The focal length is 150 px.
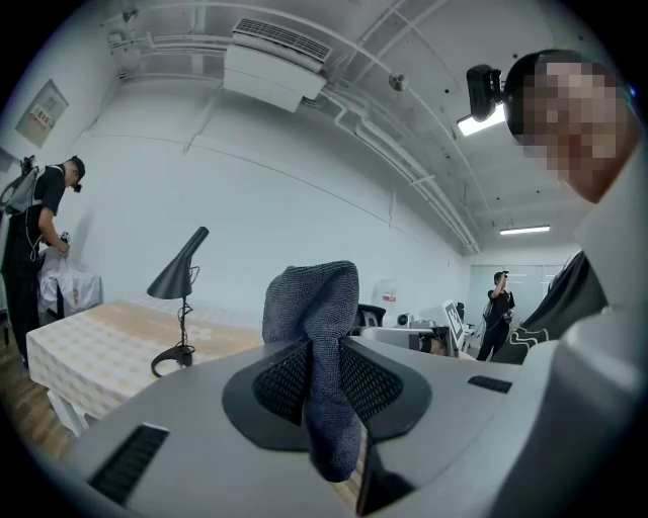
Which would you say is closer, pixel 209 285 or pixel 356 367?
pixel 356 367

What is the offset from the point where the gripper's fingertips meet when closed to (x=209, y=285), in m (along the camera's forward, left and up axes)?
(0.968, 0.938, -0.158)

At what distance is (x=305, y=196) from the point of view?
1.53 m

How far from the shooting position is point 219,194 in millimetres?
1152

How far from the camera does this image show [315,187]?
159.1 centimetres

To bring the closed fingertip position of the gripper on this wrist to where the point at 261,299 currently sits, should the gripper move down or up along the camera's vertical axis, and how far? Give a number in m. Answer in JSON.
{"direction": "down", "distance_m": 0.300}

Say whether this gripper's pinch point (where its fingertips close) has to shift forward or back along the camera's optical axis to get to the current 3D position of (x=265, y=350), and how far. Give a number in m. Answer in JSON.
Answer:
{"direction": "back", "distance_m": 0.027}

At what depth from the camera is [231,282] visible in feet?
3.83

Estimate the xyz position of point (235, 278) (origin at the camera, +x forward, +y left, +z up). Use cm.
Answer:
(118.7, 73.7, -15.8)

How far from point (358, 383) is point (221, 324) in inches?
42.32

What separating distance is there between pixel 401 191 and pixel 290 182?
191.8 cm

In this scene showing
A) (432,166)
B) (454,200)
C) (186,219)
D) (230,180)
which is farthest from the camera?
(454,200)

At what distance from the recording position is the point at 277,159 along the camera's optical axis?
140.6 cm

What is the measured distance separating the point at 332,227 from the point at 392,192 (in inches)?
52.44

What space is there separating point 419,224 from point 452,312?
2.92m

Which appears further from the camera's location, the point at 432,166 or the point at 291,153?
the point at 432,166

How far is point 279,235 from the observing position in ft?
4.58

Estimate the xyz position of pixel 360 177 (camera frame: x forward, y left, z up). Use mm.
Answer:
(1909, -524, 1132)

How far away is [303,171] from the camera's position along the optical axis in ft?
5.03

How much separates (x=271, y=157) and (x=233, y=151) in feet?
1.30

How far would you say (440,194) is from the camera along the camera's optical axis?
6.177 feet

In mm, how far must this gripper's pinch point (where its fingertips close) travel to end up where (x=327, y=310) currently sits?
23

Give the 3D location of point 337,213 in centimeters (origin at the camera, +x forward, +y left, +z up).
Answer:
(170.3, -17.2, 53.0)

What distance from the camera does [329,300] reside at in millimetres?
101

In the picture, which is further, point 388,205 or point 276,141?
point 388,205

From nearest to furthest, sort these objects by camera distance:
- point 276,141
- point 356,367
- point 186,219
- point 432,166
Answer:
point 356,367, point 186,219, point 276,141, point 432,166

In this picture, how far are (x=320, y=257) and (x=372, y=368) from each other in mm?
1511
